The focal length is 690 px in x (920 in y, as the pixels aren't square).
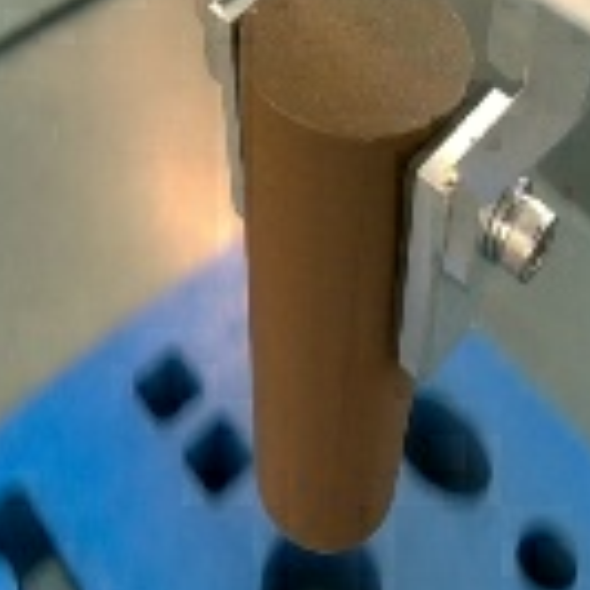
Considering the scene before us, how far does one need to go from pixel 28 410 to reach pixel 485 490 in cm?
18.0

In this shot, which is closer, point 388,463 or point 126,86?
point 388,463

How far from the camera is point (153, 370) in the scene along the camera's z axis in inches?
11.21

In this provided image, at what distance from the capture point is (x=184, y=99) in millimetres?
457

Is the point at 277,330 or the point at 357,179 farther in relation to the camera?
the point at 277,330

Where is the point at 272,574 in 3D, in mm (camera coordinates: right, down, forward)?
(-8, 78, 252)

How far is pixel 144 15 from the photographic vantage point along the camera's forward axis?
503mm

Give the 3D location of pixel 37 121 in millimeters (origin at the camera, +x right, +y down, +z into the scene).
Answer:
(-160, -80, 444)

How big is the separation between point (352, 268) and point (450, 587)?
0.146 m

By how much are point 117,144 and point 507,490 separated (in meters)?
0.287

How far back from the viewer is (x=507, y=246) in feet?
0.361

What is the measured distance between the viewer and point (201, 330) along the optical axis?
29.3 cm

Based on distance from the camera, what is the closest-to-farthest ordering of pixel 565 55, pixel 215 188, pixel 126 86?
pixel 565 55, pixel 215 188, pixel 126 86

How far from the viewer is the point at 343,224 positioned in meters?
0.117

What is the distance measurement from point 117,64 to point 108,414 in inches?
10.08

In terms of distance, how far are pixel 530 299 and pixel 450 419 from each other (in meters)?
0.117

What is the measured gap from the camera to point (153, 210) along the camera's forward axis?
1.329ft

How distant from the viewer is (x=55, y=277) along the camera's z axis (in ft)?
1.238

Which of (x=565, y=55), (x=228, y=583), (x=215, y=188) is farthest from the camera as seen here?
(x=215, y=188)

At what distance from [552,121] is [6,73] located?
1.432ft

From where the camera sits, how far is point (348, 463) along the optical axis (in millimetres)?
151

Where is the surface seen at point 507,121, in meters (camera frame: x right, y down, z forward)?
(0.033, -0.020, 0.108)

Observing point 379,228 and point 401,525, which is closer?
point 379,228
